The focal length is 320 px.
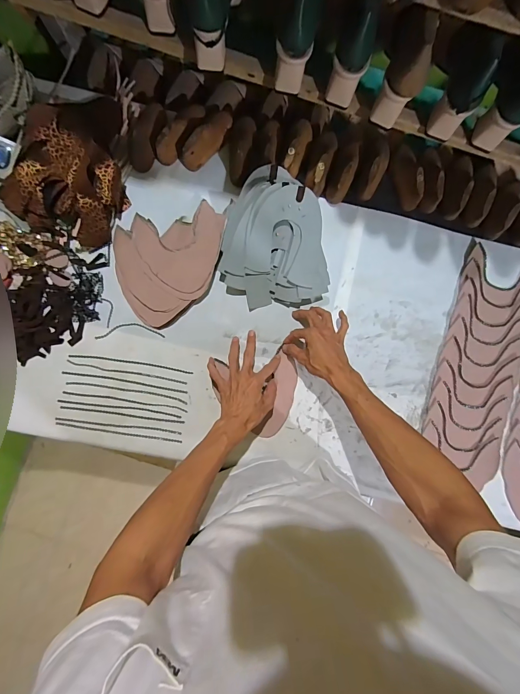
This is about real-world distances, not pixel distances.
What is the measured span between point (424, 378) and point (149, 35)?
0.805m

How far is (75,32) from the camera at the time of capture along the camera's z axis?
0.713 metres

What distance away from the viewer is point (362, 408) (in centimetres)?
47.0

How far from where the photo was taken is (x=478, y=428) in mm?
639

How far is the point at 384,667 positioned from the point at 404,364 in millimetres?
548

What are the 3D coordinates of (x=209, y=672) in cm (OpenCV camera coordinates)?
(-3.0, 19.7, 19.2)

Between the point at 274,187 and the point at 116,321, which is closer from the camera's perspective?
the point at 274,187

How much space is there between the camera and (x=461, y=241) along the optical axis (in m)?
0.669

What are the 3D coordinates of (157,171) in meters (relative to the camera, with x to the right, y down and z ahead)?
(-0.208, -0.359, 0.656)

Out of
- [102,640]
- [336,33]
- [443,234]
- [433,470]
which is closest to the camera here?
[102,640]

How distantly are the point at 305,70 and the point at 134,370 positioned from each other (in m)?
0.619

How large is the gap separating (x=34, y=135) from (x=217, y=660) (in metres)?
0.778

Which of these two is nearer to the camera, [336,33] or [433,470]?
[433,470]

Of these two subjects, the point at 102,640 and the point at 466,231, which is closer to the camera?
the point at 102,640

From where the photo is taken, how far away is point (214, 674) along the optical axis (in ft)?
0.616

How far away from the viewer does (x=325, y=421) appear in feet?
2.097

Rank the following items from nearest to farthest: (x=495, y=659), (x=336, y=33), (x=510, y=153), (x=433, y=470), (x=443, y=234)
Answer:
(x=495, y=659), (x=433, y=470), (x=336, y=33), (x=510, y=153), (x=443, y=234)

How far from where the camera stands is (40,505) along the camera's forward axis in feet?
4.559

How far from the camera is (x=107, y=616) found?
0.847 ft

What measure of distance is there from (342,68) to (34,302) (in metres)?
0.677

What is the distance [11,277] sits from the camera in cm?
62.9

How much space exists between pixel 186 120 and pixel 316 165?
0.880ft

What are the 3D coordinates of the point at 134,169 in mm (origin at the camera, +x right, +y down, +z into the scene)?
(-249, -354, 643)
